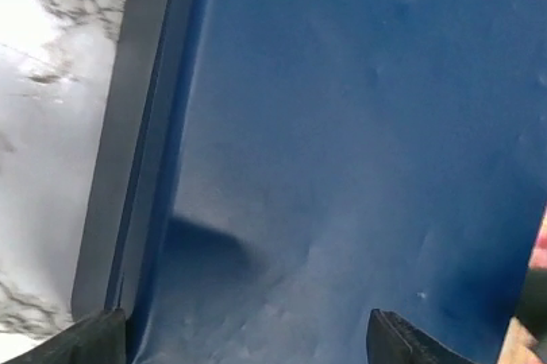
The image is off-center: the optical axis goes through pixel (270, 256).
Input: Tell me the x, y, z offset in centimeters from the gripper's fingertips to the blue lid, along camera axes x right, y up, z backward.
Output: [3.6, 7.0, -2.0]
